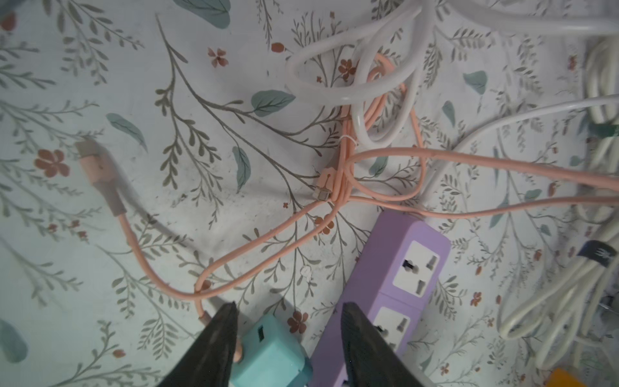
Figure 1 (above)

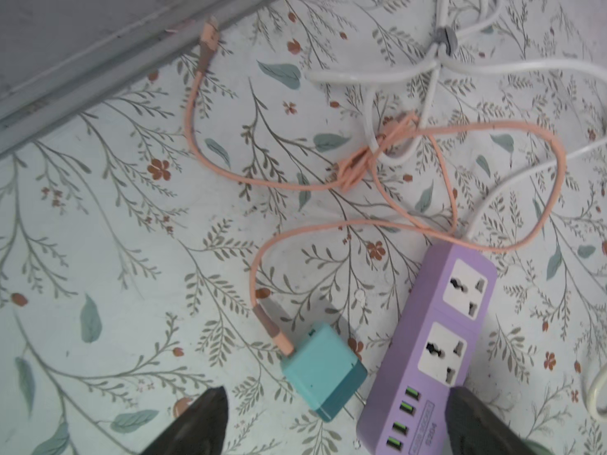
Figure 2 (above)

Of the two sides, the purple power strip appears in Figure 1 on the right.
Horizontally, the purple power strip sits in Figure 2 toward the right.
